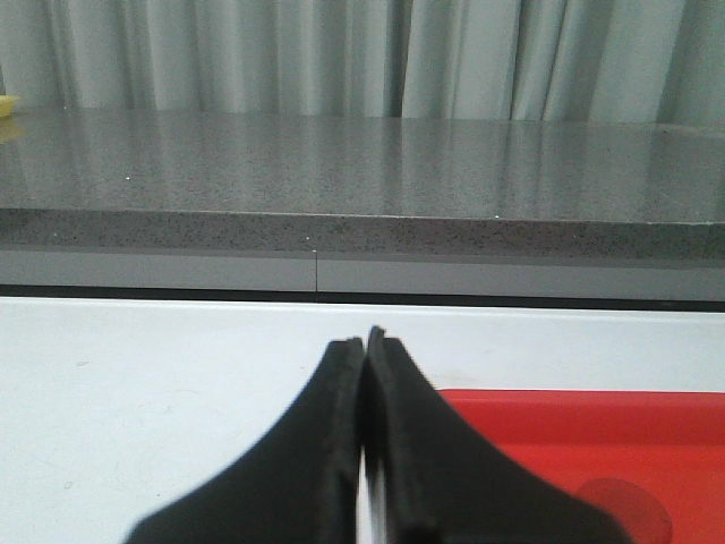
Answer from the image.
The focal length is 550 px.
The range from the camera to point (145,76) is 1115 mm.
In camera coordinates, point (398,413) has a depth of 88 mm.
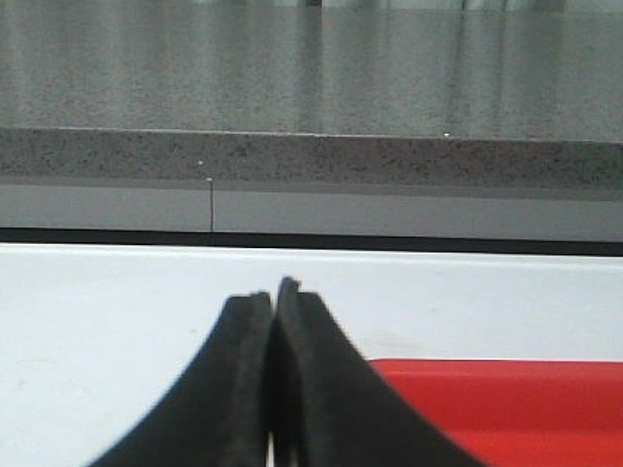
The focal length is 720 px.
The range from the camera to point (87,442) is 376 mm.
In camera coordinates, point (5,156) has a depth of 529 mm.
